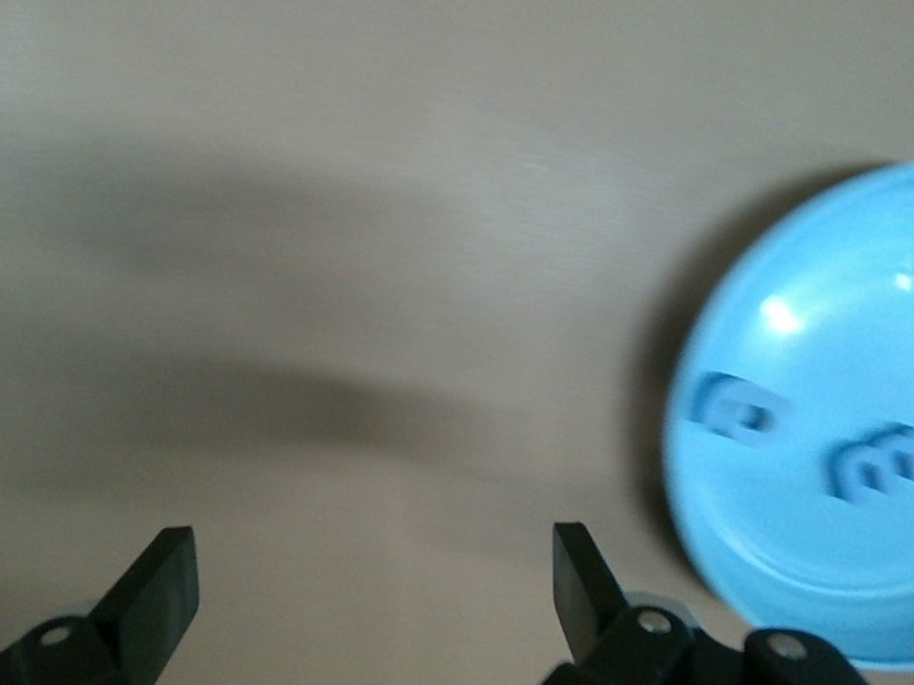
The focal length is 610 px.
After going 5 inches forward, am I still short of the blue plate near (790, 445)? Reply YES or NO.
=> NO
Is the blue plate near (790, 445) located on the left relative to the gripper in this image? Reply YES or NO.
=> NO
